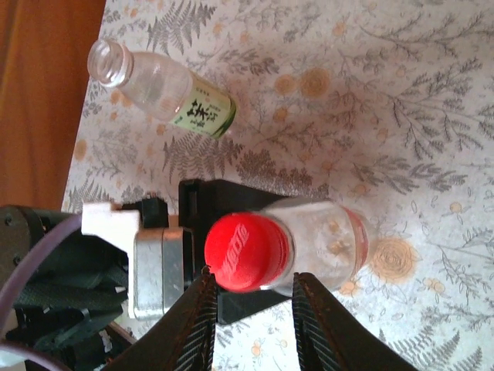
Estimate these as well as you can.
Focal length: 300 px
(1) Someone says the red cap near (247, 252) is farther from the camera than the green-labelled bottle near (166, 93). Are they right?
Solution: no
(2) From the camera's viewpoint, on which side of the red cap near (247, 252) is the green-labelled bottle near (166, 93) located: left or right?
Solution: left
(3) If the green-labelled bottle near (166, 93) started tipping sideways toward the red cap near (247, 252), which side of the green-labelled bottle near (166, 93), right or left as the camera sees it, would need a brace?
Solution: right
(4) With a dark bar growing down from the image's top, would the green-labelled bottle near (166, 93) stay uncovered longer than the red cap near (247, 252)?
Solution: no
